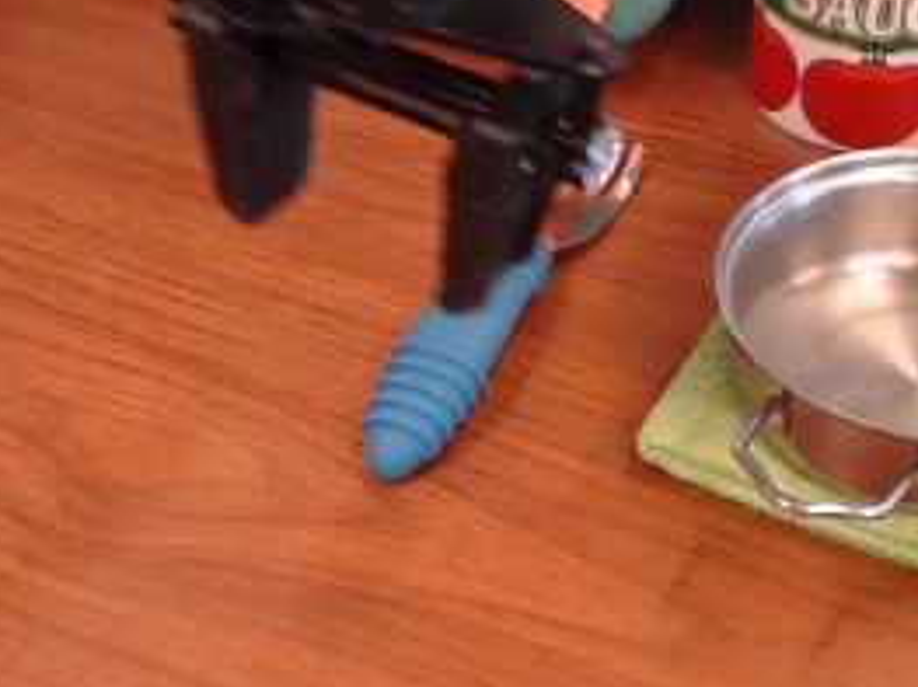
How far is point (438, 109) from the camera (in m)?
0.420
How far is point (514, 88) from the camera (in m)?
0.405
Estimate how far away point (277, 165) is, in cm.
46.0
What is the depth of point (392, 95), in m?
0.424
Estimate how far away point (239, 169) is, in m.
0.449
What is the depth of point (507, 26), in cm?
40.0
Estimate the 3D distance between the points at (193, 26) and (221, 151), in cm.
3.0
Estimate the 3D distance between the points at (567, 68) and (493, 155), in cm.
2.3
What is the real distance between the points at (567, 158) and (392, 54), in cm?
4.4
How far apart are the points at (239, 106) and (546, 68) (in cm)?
7.3
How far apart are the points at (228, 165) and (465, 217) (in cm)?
6.0
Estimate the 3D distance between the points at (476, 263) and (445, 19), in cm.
5.1
